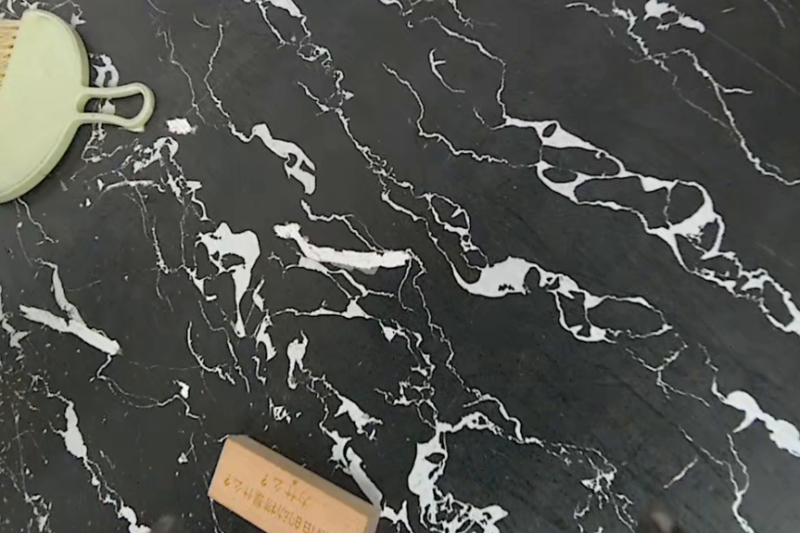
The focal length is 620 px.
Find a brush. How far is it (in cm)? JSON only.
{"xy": [26, 89], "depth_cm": 39.0}
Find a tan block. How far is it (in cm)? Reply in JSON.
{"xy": [279, 495], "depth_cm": 26.5}
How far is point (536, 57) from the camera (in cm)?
28.4
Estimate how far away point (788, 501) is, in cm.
21.5
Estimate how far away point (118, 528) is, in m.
0.31
